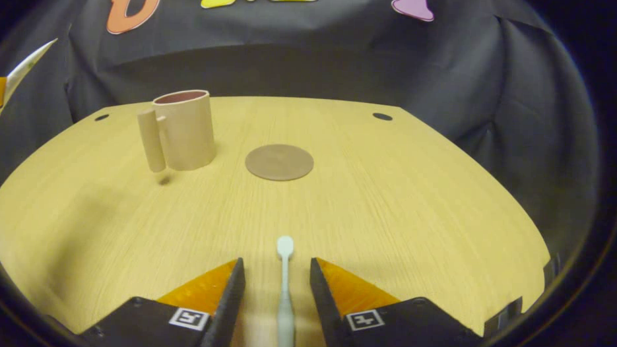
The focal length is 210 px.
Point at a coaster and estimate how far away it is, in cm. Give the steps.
Pixel: (279, 162)
Opposite edges: (245, 162), (313, 162)
Size in pixels = 313 - 245 = 68 px
Physical size ≈ 9.2 cm
Distance = focal length × physical size / size in pixels = 210 × 9.2 / 68 = 28.4 cm
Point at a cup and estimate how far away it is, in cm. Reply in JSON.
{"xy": [181, 128], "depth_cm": 22.9}
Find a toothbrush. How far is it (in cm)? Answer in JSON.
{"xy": [285, 306], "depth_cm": 11.2}
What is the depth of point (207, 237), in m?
0.170
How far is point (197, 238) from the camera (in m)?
0.168
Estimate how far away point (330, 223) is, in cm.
19.0
